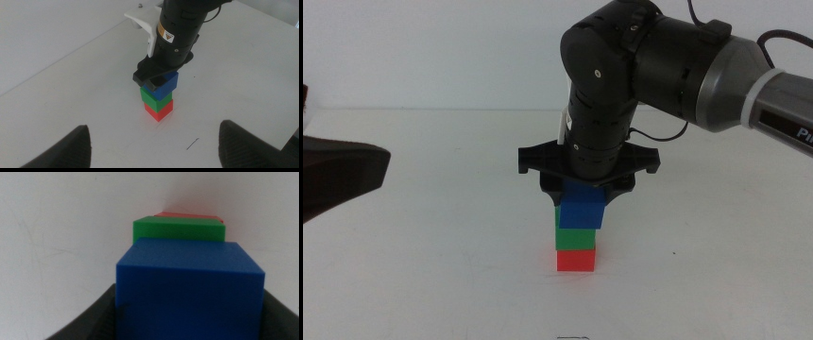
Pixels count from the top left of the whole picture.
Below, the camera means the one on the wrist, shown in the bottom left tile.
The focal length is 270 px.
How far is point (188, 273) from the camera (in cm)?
9.4
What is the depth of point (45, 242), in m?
0.25
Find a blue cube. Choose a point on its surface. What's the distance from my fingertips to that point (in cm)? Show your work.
Where the fingertips would meet: pixel (184, 303), depth ≈ 11.9 cm
Blue cube: pixel (191, 286), depth ≈ 9.4 cm
Forward = object depth - fingertip depth = 9.4 - 11.9 = -2.5 cm
Right of the fingertips ≈ 0.1 cm
Down from the fingertips ≈ -1.2 cm
Total distance = sqrt(forward^2 + right^2 + down^2) = sqrt((-2.5)^2 + 0.1^2 + (-1.2)^2) = 2.8 cm
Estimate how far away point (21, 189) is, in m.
0.24
